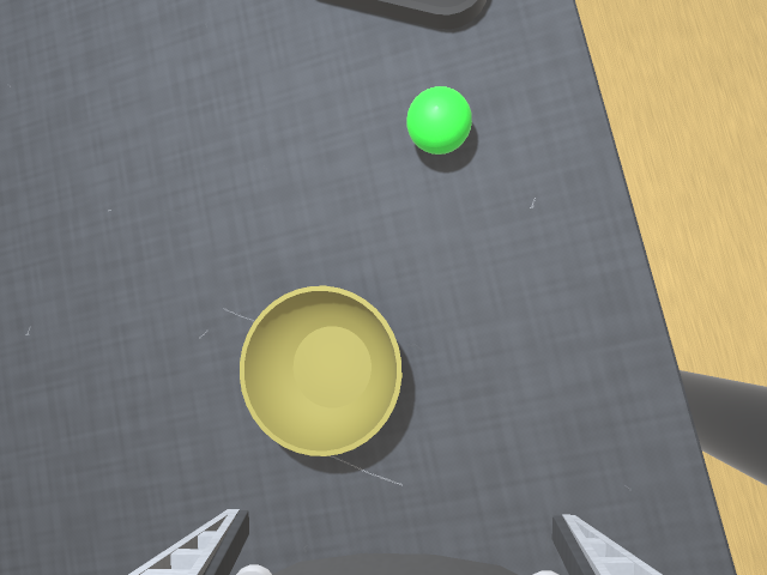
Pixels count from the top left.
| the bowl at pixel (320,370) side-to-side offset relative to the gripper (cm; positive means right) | -5 |
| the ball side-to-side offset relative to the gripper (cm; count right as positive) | 2 |
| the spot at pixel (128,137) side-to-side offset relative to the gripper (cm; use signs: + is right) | -20 |
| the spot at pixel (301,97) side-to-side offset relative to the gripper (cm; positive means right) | -7 |
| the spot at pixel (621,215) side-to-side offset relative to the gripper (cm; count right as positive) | 13 |
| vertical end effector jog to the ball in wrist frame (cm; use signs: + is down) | -12 |
